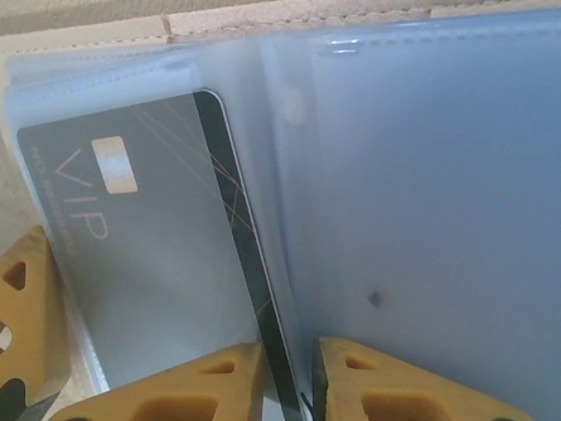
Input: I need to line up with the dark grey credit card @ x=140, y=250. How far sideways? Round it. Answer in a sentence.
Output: The TCP must translate sideways to align with the dark grey credit card @ x=140, y=250, by 0.03 m left.
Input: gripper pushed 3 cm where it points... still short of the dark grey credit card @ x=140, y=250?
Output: No
